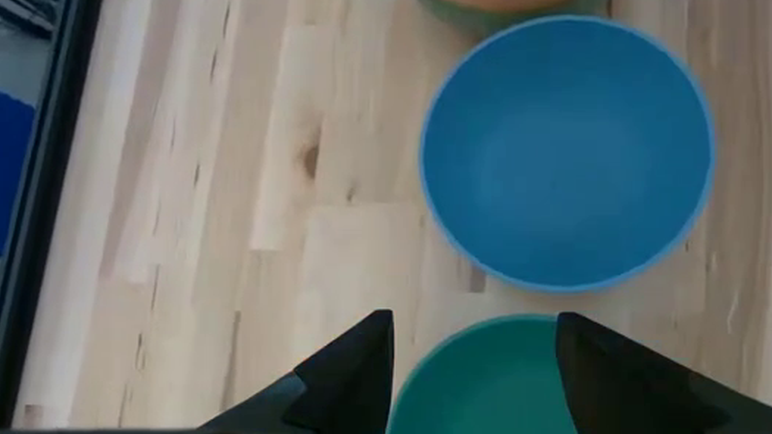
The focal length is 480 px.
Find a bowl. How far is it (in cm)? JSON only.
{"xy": [568, 144], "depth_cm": 30.6}
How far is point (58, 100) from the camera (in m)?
0.393
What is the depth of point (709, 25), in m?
0.312
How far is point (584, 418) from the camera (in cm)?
9.1
